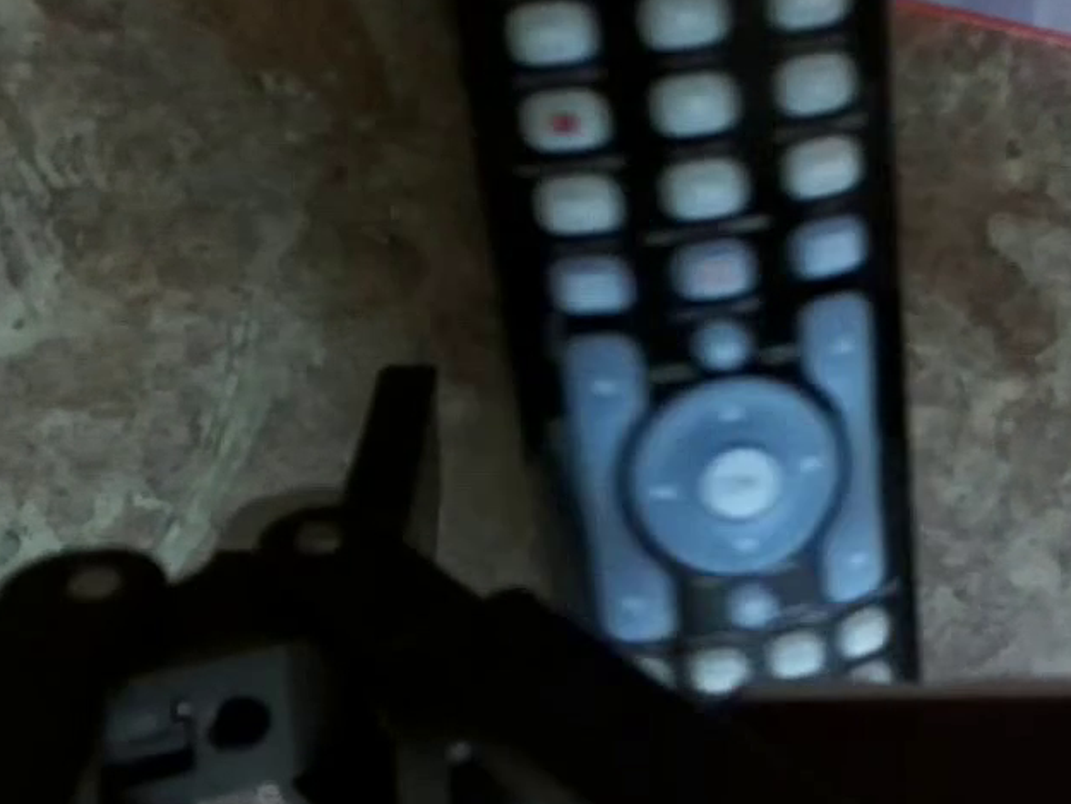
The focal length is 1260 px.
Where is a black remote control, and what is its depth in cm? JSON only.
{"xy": [688, 64], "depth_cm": 13.3}
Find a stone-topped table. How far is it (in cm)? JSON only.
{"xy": [11, 270], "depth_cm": 16.8}
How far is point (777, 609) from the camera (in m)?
0.149
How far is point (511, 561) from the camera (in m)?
0.186
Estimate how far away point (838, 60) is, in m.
0.133
